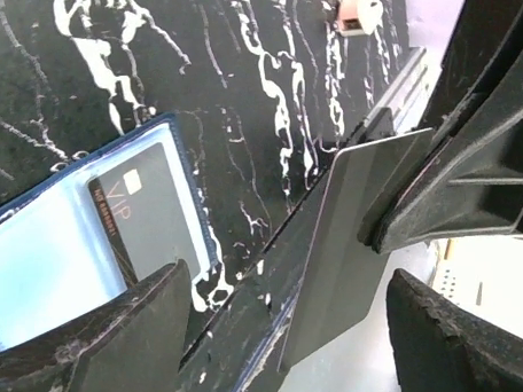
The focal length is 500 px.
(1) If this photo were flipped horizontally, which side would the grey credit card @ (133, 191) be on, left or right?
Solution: right
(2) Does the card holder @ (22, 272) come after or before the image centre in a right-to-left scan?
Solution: after
